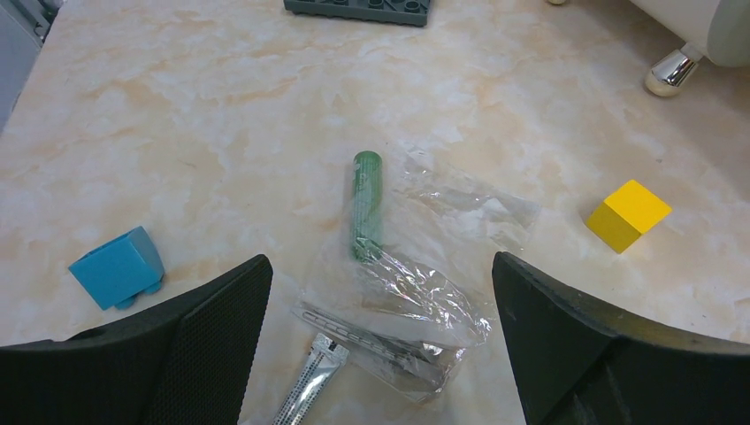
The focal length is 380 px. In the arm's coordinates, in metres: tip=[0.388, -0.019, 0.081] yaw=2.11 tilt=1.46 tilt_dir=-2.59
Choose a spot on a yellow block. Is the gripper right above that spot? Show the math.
Yellow block: pixel (631, 212)
Going straight down, the gripper lands at: (389, 314)
Offset right in the image ≈ 0.128 m
Offset up in the image ≈ 0.043 m
Image right, in the arm's axes = (cos(yaw), sin(yaw)) = (cos(2.11), sin(2.11)) = (-0.513, 0.858)
Image up, in the arm's axes = (-sin(yaw), cos(yaw)) = (-0.858, -0.513)
Move = offset right * image right + offset up * image up = 0.128 * (-0.513, 0.858) + 0.043 * (-0.858, -0.513) = (-0.103, 0.088) m
New position = tip + move = (0.388, -0.019) + (-0.103, 0.088) = (0.285, 0.069) m
Length of the move = sqrt((-0.103)^2 + 0.088^2) = 0.135 m
Lined up (within 0.02 m)? 0.135 >= 0.02, so no
